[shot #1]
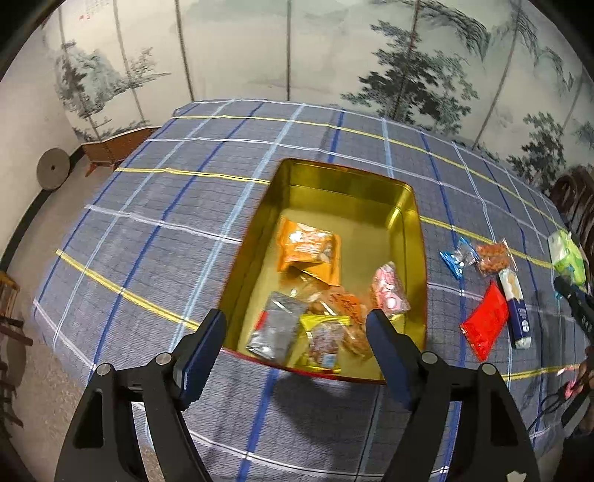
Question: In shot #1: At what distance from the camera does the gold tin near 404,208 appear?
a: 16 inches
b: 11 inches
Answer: b

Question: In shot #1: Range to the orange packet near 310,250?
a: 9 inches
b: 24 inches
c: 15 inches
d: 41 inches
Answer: a

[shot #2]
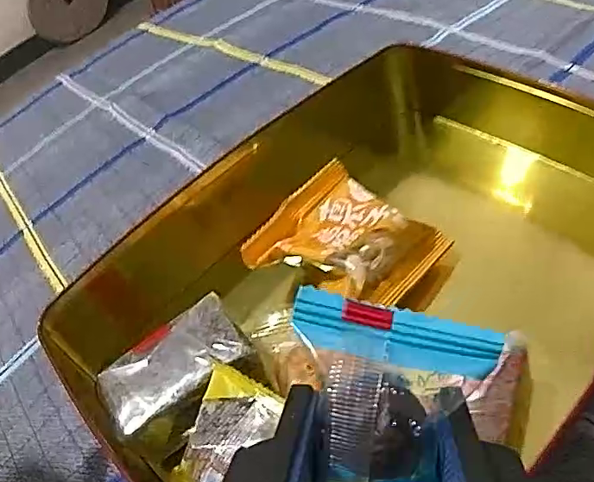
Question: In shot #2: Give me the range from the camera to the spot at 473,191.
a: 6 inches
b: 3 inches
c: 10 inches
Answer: c

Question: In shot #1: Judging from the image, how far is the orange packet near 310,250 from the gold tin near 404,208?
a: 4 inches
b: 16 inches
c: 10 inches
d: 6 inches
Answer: d

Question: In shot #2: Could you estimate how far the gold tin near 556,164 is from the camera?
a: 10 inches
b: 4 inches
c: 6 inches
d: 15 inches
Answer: a

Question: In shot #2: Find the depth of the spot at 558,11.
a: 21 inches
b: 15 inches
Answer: b

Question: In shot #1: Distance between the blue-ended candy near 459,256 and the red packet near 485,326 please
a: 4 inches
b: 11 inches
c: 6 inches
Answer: a

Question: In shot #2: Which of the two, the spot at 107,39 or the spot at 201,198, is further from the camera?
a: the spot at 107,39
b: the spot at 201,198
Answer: a

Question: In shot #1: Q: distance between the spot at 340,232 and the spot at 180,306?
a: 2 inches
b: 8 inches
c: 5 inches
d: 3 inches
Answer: b

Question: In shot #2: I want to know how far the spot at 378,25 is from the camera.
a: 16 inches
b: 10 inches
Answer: a

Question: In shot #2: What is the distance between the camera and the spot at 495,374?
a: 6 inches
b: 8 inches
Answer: a

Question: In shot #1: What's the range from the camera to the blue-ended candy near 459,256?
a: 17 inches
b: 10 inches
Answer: b

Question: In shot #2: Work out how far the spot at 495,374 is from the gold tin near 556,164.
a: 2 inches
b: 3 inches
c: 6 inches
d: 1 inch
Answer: c

